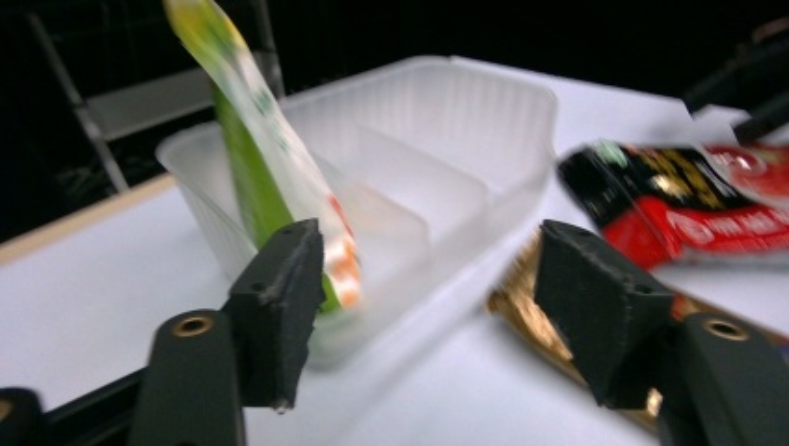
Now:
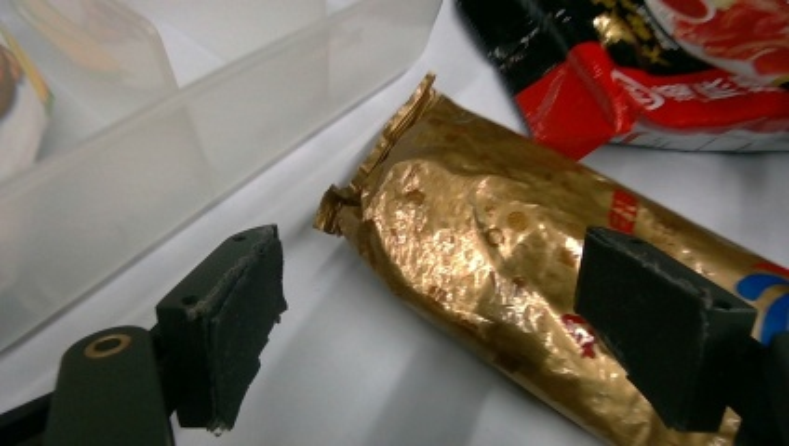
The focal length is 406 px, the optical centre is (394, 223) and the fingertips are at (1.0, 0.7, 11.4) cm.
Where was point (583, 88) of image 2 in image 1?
[645, 226]
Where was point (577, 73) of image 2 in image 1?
[641, 216]
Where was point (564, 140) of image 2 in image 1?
[636, 260]
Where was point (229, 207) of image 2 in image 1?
[434, 300]
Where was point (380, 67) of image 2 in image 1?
[512, 221]
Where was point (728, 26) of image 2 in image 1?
[779, 177]
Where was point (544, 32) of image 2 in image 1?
[618, 190]
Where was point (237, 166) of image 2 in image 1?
[441, 278]
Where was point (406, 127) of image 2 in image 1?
[530, 256]
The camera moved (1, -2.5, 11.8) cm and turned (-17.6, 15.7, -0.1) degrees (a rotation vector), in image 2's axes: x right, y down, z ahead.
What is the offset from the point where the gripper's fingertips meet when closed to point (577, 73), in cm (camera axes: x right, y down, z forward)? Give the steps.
Match in image 1: (641, 216)
Lens distortion: small
Without the rotation = (641, 216) rotated by (17.6, -15.7, 0.1) degrees = (515, 95)
Disparity in x = 515 - 577 = -62 px
Pixels from centre = 515 - 394 = 121 px
Depth = (focal length · move right - pixels from centre · move ahead) / disparity = (406 · 1 - 121 · 11.8) / (-62) = (406 - 1427.8) / (-62) = -1021.8 / (-62) = 16.5 cm
Right of the camera = (x - centre x) · depth / focal length = (577 - 394) · 16.5 / 406 = 7.4 cm
Down from the camera = (y - centre y) · depth / focal length = (73 - 223) · 16.5 / 406 = -6.1 cm
From the fingertips = (right, down, depth) - fingertips = (7.4, -6.1, 16.5) - (1.0, 0.7, 11.4) = (6.4, -6.8, 5.1) cm
Between the fingers? no
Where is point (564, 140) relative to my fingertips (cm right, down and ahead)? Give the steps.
Match in image 1: (636, 260)
Lens distortion: small
Without the rotation = (636, 260) rotated by (17.6, -15.7, 0.1) degrees = (506, 136)
Disparity in x = 506 - 564 = -58 px
Pixels from centre = 506 - 394 = 112 px
Depth = (focal length · move right - pixels from centre · move ahead) / disparity = (406 · 1 - 112 · 11.8) / (-58) = (406 - 1321.6) / (-58) = -915.6 / (-58) = 15.8 cm
Right of the camera = (x - centre x) · depth / focal length = (564 - 394) · 15.8 / 406 = 6.6 cm
Down from the camera = (y - centre y) · depth / focal length = (140 - 223) · 15.8 / 406 = -3.2 cm
From the fingertips = (right, down, depth) - fingertips = (6.6, -3.2, 15.8) - (1.0, 0.7, 11.4) = (5.6, -3.9, 4.4) cm
Between the fingers? no
